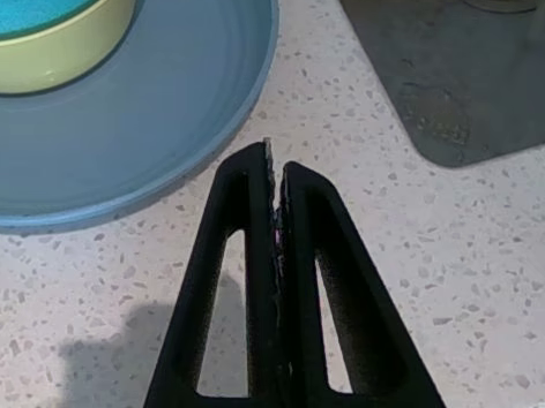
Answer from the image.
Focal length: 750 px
Is pixel <96, 241> at less than 9 inches from the camera?
no
Distance of the plate @ <44, 151> from the lens in inches? Leave out the unit.
11.8
How far is pixel <515, 90> from me, looking through this camera in inches? Leave out the unit.
24.6
I'd like the distance from the camera to pixel <261, 120>. I need it in inches. Leave out the unit.
12.8
Give me the depth of pixel <121, 203>. I need it in inches. Leave out the unit.
11.0
From this vantage point, how far off is pixel <522, 194> in inches? Leave out the unit.
12.5
Pixel <261, 120> from the plate @ <44, 151>, distance in inches? Leave out the unit.
3.6
